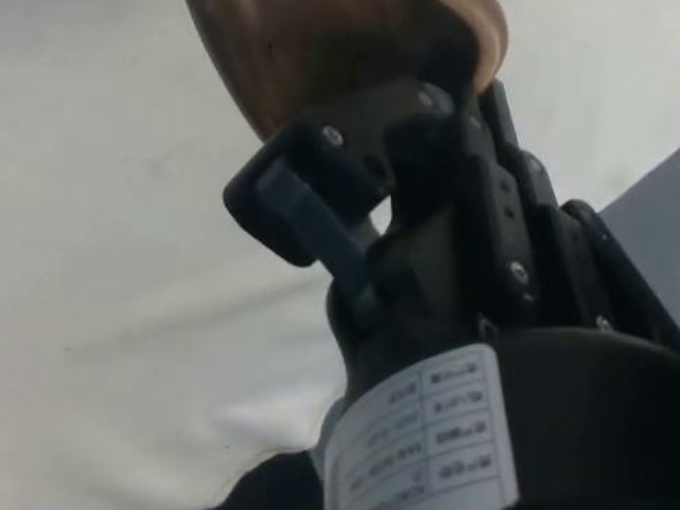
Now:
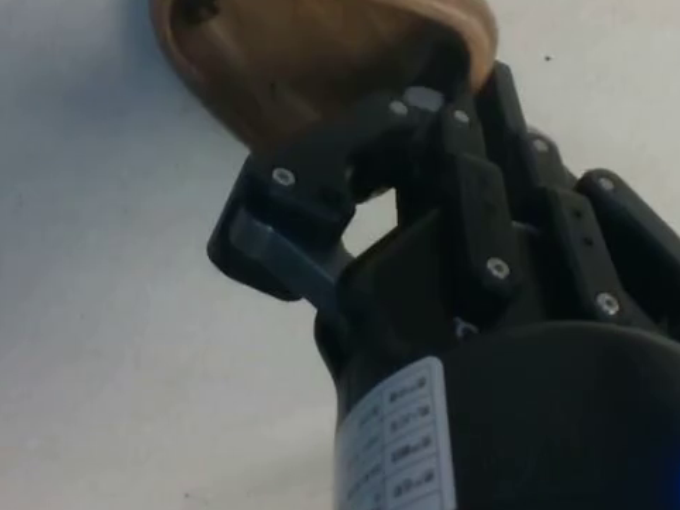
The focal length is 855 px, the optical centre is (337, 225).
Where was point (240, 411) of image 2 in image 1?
[135, 282]
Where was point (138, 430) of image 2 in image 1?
[51, 297]
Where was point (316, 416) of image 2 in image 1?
[194, 285]
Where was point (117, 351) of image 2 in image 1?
[48, 237]
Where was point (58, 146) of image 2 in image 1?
[38, 83]
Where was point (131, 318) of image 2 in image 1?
[65, 212]
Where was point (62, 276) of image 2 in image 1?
[18, 180]
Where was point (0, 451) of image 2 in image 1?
out of view
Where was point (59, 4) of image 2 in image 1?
out of view
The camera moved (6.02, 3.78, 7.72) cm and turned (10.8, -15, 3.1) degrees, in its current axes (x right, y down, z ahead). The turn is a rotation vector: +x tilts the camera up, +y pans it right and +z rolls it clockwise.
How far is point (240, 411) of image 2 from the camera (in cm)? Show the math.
Match in image 1: (135, 282)
Lens distortion: small
Corrected for the turn = (135, 282) rotated by (-10.8, 15, -3.1) degrees = (368, 450)
Parallax in x = 368 - 240 = 128 px
Pixels from centre = 368 - 337 = 31 px
Depth = (focal length * move right - pixels from centre * move ahead) / parallax = (855 * 6.02 - 31 * 7.72) / 128 = (5147.1 - 239.32) / 128 = 4907.78 / 128 = 38.3 cm
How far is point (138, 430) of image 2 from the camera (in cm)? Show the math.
Match in image 1: (51, 297)
Lens distortion: small
Corrected for the turn = (51, 297) rotated by (-10.8, 15, -3.1) degrees = (288, 466)
Parallax in x = 288 - 138 = 150 px
Pixels from centre = 288 - 337 = -49 px
Depth = (focal length * move right - pixels from centre * move ahead) / parallax = (855 * 6.02 - (-49) * 7.72) / 150 = (5147.1 - (-378.28)) / 150 = 5525.38 / 150 = 36.8 cm
